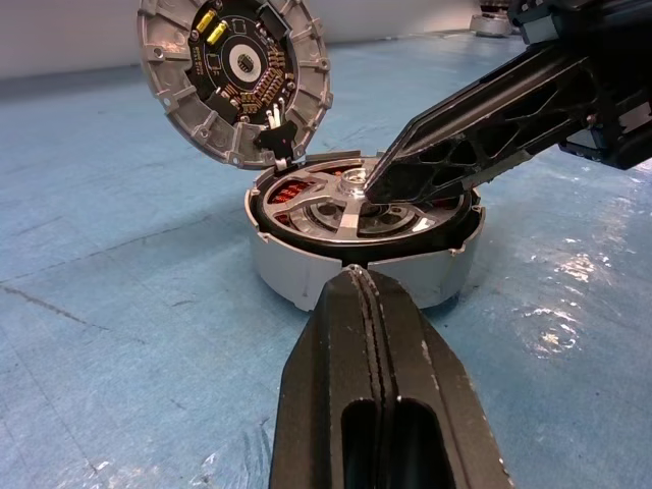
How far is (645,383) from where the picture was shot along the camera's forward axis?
125 millimetres

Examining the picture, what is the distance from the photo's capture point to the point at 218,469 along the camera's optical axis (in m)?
0.102

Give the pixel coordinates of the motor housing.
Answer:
(290, 280)

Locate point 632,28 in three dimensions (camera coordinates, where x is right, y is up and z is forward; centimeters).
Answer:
(8.0, 5.7, 10.3)

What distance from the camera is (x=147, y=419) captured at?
4.48 inches

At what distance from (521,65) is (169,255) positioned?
0.511ft

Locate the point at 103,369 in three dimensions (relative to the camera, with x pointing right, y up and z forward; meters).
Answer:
(-0.071, -0.039, 0.128)

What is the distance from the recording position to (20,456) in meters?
0.105

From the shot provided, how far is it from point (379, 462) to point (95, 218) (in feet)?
0.663

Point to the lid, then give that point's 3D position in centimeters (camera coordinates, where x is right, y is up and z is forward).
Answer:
[235, 76], at (-3.8, 7.3, 17.2)

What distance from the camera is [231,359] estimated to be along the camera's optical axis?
0.434 ft

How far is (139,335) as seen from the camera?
0.462 feet

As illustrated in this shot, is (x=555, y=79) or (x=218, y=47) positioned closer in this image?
(x=555, y=79)

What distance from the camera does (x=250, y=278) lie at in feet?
0.554

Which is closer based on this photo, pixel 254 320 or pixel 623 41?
pixel 623 41

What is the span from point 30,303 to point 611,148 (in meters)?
0.212

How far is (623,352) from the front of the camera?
0.135 meters

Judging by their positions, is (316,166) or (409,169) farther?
(316,166)

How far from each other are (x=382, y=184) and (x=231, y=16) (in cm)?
10.0
